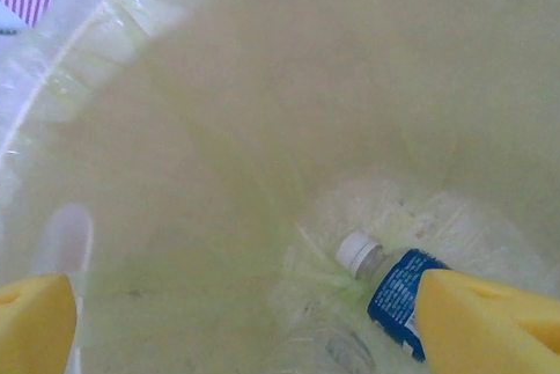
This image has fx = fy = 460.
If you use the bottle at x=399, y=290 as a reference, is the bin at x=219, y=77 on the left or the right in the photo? left
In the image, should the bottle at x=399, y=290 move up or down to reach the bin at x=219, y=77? up
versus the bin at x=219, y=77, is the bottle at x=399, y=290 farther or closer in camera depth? farther
